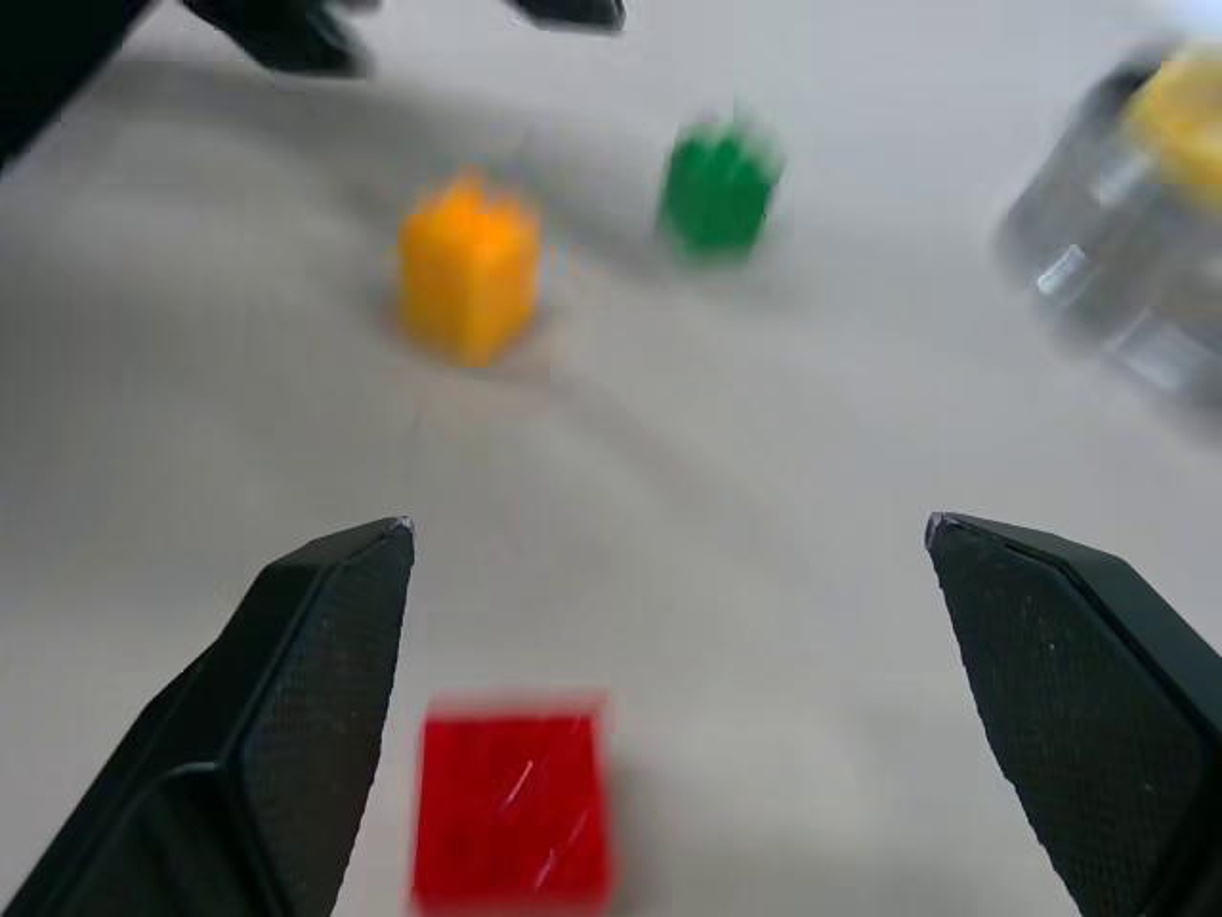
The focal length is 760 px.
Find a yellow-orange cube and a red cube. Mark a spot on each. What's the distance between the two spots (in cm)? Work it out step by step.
Yellow-orange cube: pixel (466, 266), depth ≈ 21.3 cm
Red cube: pixel (516, 805), depth ≈ 12.3 cm
Offset across the image ≈ 11.4 cm
Depth offset = 21.3 − 12.3 = 9.0 cm
Distance = √(offset across the image² + depth offset²) = √(11.4² + 9.0²) = 14.5 cm
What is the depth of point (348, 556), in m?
0.080
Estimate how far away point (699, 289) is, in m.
0.273
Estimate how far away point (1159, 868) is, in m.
0.061
